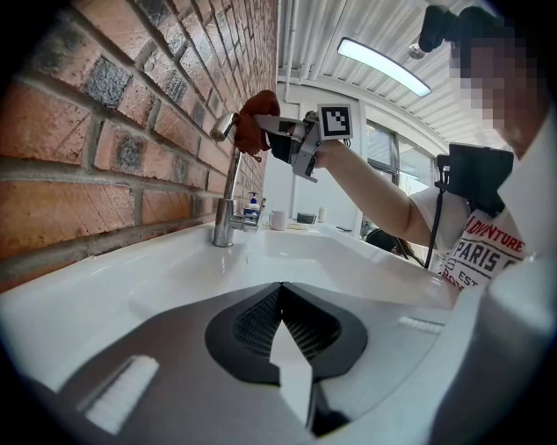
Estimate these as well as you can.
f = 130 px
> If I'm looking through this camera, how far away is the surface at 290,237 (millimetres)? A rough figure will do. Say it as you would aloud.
Five hundred seventy millimetres
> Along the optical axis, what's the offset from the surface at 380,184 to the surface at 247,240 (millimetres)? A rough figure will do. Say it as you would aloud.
One hundred thirty-four millimetres
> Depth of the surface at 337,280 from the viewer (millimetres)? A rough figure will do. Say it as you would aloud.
Three hundred ninety-four millimetres
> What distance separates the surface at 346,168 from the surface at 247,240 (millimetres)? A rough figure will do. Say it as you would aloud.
Two hundred ninety-one millimetres
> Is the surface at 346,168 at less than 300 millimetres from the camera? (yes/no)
Yes
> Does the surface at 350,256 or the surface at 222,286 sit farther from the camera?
The surface at 350,256
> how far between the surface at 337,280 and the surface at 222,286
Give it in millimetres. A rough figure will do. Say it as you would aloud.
Three hundred seventy-two millimetres
